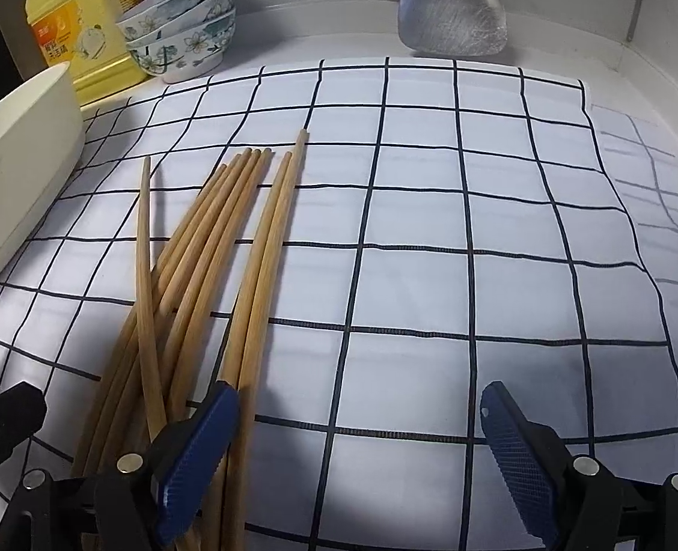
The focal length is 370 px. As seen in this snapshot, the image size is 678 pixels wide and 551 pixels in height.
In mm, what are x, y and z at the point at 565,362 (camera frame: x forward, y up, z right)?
(118, -32, 85)

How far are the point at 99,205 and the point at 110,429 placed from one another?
15.4 cm

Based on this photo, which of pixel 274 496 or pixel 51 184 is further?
pixel 51 184

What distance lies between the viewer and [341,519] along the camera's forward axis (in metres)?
0.098

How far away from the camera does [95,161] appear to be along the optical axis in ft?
0.812

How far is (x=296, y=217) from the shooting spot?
0.175m

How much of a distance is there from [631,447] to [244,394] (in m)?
0.146

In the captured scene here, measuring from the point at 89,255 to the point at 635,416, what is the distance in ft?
0.909

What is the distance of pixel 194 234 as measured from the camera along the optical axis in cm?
17.3

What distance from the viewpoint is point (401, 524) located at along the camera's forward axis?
9.5 cm

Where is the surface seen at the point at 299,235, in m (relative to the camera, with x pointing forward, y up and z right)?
(0.168, 0.018, -0.018)

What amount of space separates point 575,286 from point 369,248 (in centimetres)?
9.2

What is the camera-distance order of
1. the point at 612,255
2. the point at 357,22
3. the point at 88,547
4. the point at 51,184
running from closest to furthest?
the point at 88,547
the point at 612,255
the point at 51,184
the point at 357,22

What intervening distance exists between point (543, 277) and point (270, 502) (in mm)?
137

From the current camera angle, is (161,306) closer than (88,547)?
No

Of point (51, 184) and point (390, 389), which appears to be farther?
point (51, 184)

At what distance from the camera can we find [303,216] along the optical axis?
174mm

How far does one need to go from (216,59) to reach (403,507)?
0.394m

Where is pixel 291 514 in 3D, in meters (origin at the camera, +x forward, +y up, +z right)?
(0.101, -0.076, -0.016)

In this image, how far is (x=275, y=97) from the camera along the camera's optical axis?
24.0 centimetres

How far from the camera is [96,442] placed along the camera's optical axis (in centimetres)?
11.3

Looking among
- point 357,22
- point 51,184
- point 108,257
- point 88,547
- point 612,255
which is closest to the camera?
point 88,547

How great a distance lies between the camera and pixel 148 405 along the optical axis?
116 millimetres
